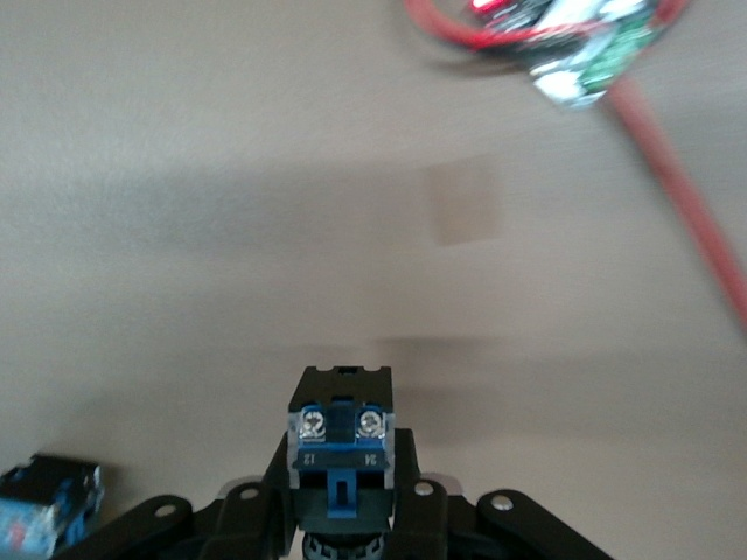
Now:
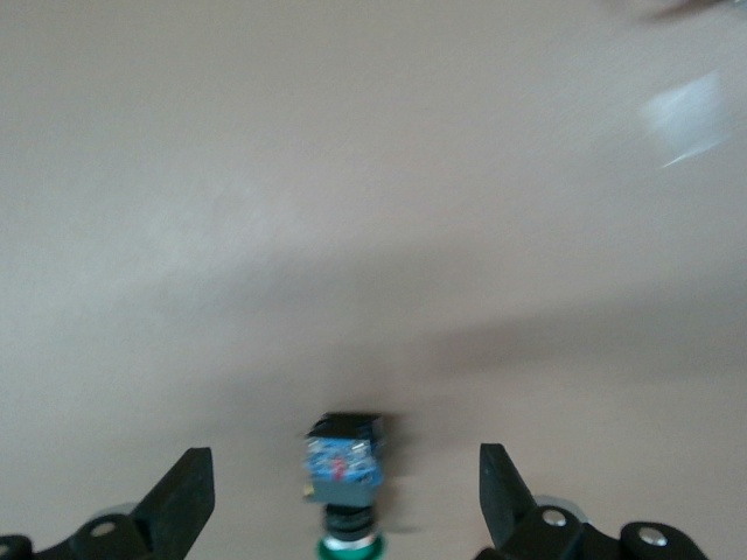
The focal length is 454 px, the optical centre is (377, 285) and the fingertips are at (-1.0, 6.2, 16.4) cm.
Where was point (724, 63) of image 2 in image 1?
[515, 144]
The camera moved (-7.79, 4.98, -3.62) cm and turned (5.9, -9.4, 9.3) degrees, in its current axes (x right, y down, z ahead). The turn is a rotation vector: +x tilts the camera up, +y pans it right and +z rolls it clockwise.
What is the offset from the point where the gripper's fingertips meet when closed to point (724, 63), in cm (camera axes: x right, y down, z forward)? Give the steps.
Same point in image 1: (515, 144)
Lens distortion: small
Without the rotation = (515, 144) rotated by (-5.9, 9.4, -9.3) degrees = (573, 160)
Shift in x = 573 - 724 = -151 px
Pixels from centre = 573 - 377 = 196 px
Depth = (focal length * move right - pixels from centre * move ahead) / shift = (454 * (-7.79) - 196 * (-3.62)) / (-151) = (-3536.66 - (-709.52)) / (-151) = -2827.14 / (-151) = 18.7 cm
Right of the camera = (x - centre x) * depth / focal length = (724 - 377) * 18.7 / 454 = 14.3 cm
Down from the camera = (y - centre y) * depth / focal length = (63 - 285) * 18.7 / 454 = -9.1 cm
Offset = (right, down, depth) - fingertips = (14.3, -9.1, 18.7) - (-1.0, 6.2, 16.4) = (15.3, -15.3, 2.3) cm
Is that point where the fingertips would close? no
